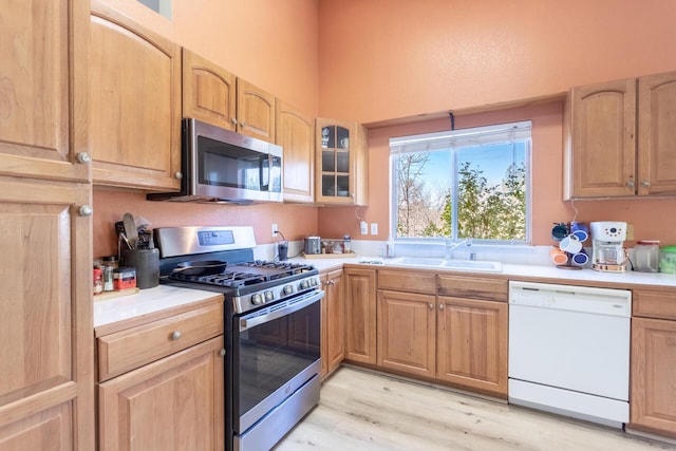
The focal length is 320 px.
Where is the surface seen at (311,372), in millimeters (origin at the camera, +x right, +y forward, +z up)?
(-174, 2078, -946)

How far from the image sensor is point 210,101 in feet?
5.99

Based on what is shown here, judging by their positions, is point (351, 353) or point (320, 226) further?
point (320, 226)

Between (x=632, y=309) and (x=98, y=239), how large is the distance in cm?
291

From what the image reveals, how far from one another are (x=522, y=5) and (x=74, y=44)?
9.79 ft

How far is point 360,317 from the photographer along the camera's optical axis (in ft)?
8.59

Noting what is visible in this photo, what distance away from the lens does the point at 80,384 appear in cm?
99

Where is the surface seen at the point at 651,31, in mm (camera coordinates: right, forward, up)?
(2161, 2225, 1341)

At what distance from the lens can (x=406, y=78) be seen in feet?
9.67

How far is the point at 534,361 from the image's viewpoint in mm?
2076

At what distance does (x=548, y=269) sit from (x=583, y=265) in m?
0.28

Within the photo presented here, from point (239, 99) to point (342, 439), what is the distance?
2.12m

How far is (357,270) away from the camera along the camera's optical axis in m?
2.62

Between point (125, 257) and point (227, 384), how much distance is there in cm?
81

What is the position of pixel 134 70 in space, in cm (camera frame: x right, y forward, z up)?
(-92, 147, 71)

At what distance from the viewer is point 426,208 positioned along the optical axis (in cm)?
311

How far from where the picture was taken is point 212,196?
1.79 m

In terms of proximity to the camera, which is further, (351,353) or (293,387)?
(351,353)

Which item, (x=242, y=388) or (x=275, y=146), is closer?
(x=242, y=388)

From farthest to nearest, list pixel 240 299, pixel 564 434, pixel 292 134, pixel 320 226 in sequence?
pixel 320 226
pixel 292 134
pixel 564 434
pixel 240 299

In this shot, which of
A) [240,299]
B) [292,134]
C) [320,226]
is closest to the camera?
[240,299]

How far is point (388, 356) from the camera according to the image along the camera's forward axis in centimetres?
253

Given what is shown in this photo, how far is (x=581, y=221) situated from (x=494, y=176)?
0.73 meters
